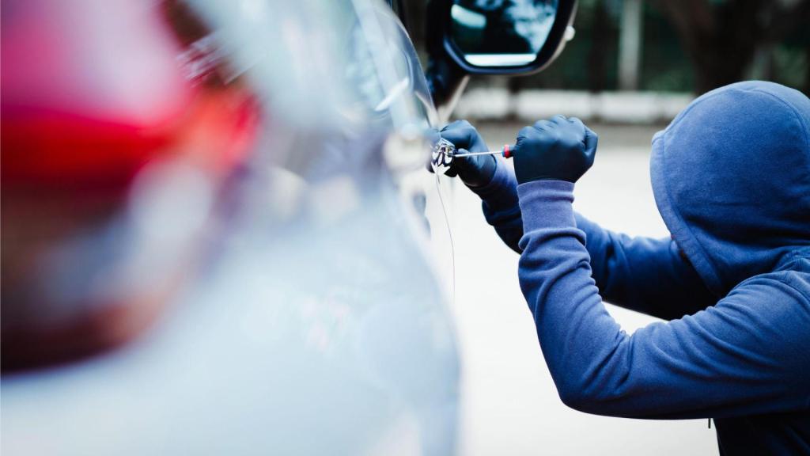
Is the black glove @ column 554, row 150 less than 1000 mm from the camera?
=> no
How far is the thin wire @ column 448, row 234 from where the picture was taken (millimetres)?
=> 1650
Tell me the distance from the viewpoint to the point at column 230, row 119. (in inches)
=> 46.5
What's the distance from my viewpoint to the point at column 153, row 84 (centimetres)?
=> 111.0
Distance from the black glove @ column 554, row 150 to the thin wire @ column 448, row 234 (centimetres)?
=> 18.3
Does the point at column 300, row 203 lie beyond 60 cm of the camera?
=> yes
